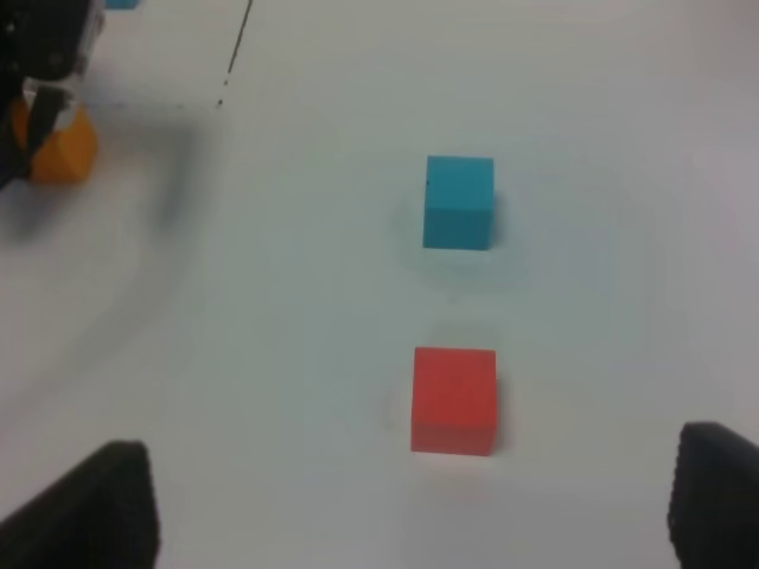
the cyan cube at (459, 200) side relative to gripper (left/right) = right
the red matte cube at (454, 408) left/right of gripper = right
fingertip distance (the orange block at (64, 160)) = 40.6 cm
